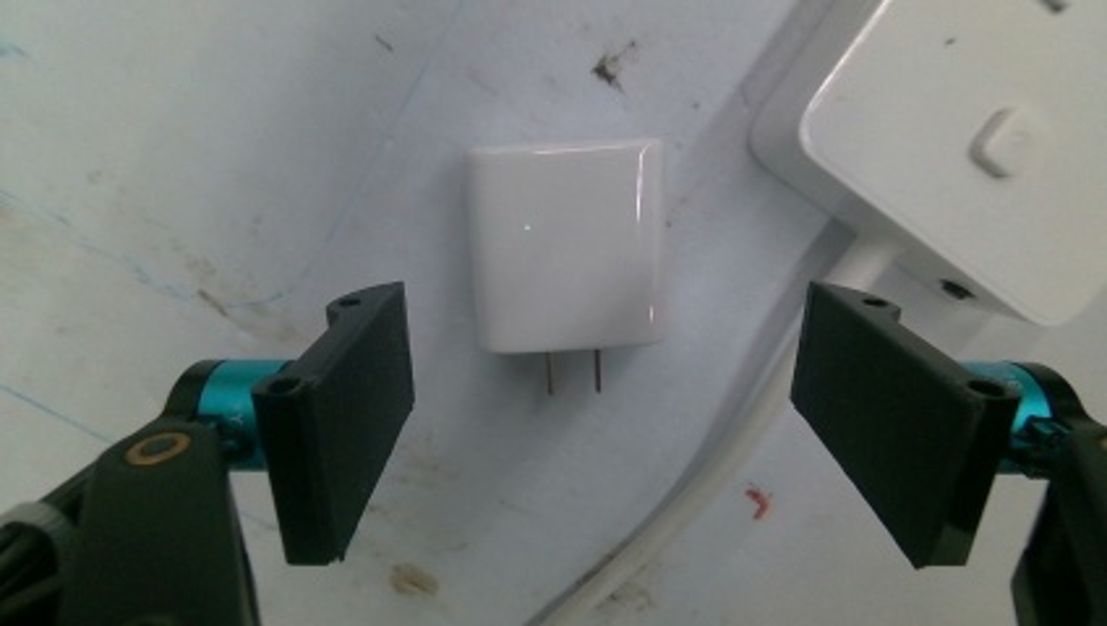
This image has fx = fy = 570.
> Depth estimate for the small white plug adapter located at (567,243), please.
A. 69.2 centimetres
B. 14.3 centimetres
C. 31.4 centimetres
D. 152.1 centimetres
B
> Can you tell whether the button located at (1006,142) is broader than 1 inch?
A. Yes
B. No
B
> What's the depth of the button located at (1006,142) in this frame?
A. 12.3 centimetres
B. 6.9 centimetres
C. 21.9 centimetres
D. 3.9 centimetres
A
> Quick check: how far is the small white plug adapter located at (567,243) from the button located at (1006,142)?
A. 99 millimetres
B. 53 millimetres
A
